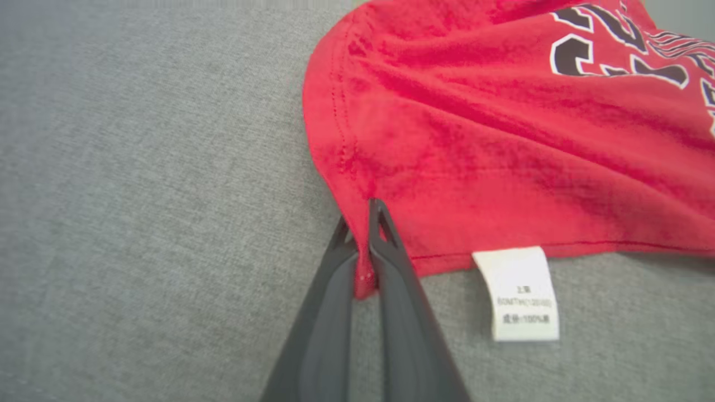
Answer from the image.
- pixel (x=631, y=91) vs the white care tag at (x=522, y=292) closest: The white care tag at (x=522, y=292).
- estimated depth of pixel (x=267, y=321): 94 millimetres.
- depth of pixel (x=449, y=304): 100 millimetres.
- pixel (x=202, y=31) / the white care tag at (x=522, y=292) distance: 208 millimetres.
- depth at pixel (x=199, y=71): 139 millimetres.
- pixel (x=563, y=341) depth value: 97 millimetres.
